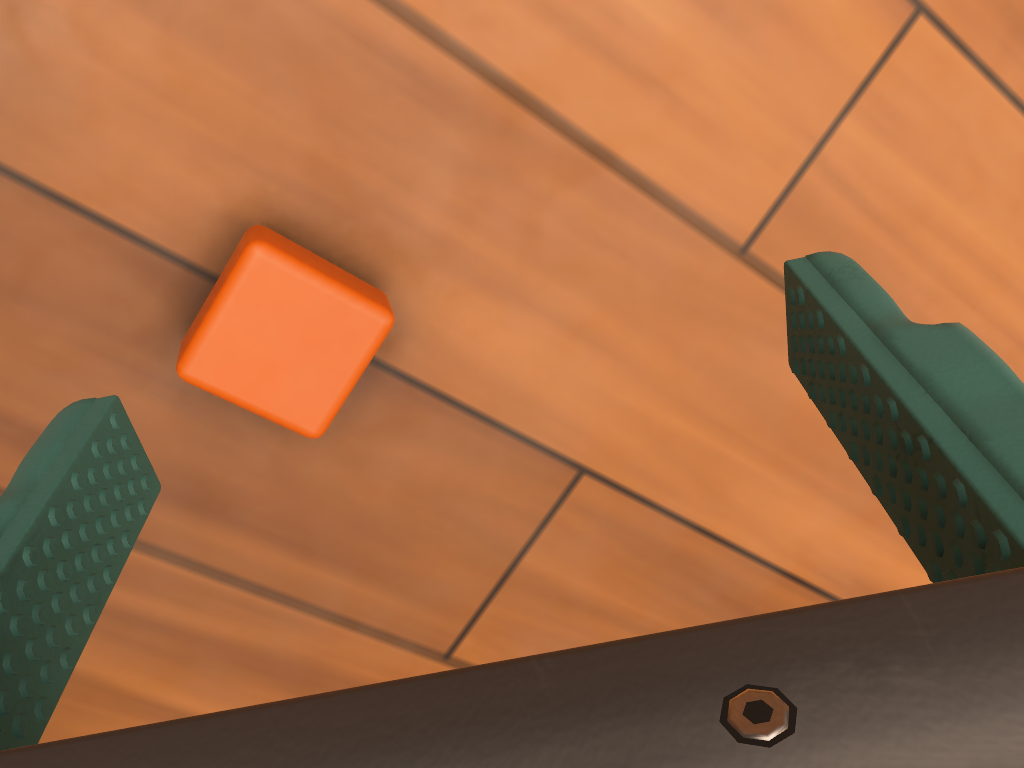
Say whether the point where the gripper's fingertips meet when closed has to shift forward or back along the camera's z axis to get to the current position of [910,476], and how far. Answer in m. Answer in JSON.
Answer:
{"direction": "back", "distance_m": 0.046}

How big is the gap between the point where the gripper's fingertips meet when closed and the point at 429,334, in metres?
0.13

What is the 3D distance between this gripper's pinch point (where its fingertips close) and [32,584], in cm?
6.9

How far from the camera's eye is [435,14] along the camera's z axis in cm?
24.3

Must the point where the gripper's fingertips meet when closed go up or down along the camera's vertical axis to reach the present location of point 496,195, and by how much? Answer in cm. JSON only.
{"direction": "up", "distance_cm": 5.5}

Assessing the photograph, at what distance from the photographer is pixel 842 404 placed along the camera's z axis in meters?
0.13

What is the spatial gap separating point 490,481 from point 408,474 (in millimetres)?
29

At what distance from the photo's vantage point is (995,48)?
28.7 centimetres

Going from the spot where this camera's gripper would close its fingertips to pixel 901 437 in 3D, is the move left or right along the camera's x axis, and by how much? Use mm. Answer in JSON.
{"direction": "right", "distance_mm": 55}

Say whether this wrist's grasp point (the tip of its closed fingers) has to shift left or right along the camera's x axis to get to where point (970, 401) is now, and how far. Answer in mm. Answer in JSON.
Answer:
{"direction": "right", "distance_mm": 61}

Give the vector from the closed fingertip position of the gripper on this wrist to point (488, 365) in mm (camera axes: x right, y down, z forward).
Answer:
(2, -5, 137)

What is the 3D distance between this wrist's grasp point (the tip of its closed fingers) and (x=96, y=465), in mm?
58

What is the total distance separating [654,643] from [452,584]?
0.27 meters

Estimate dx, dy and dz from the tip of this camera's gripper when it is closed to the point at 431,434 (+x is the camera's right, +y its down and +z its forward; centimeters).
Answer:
(-1.7, 1.7, 14.3)

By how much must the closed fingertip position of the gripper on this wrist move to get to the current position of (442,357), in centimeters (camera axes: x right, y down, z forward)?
(-1.3, -0.7, 13.2)

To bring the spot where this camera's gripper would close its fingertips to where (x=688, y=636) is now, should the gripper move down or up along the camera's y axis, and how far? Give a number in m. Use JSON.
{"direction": "down", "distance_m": 0.019}

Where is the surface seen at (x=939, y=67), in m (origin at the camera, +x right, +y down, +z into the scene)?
(0.135, -0.100, 0.285)

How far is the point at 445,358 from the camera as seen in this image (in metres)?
0.28

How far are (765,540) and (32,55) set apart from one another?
288 millimetres

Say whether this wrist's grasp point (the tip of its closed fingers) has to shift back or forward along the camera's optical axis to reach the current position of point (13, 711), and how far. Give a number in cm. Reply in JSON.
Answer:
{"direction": "back", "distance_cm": 4.3}
